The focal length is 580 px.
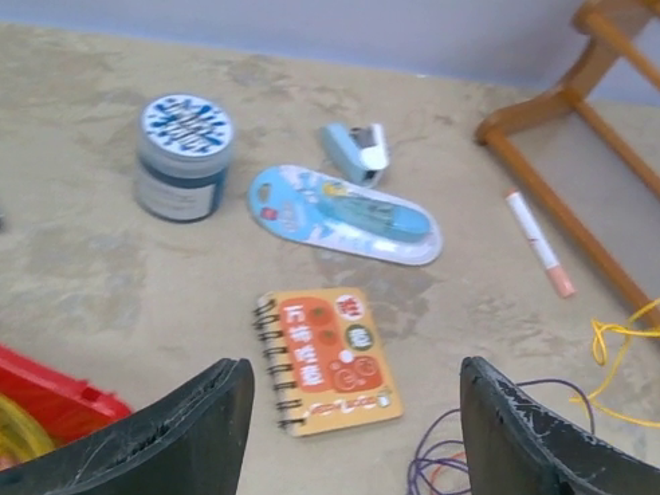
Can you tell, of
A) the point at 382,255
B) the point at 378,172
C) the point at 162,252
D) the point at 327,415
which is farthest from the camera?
the point at 378,172

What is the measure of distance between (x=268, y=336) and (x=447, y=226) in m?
0.209

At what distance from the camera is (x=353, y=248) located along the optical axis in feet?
1.548

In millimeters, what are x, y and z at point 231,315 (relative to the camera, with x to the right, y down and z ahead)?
(-68, 48, 410)

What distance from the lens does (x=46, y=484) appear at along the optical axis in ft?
0.231

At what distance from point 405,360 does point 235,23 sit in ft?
1.179

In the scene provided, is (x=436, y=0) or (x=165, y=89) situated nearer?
(x=165, y=89)

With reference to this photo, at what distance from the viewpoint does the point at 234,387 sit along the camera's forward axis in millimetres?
128

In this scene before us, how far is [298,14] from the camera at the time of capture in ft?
1.865

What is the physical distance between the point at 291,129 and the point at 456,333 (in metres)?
0.237

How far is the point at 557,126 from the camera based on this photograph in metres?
0.655

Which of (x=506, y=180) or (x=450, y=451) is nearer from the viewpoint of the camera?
(x=450, y=451)

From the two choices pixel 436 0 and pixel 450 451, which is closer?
pixel 450 451

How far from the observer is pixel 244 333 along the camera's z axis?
0.405 meters

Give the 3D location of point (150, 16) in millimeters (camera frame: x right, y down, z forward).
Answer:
(-160, -208, 546)

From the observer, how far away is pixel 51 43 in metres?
0.513

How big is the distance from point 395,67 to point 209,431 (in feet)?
1.927

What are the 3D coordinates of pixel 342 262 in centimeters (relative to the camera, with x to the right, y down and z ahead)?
(1.1, 1.2, 46.5)

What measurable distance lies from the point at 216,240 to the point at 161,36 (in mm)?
235

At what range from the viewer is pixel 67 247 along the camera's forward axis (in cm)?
40.6

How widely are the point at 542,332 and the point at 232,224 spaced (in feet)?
0.901

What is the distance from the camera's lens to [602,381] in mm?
468

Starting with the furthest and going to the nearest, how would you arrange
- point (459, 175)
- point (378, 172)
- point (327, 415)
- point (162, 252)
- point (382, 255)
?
point (459, 175) > point (378, 172) > point (382, 255) > point (162, 252) > point (327, 415)
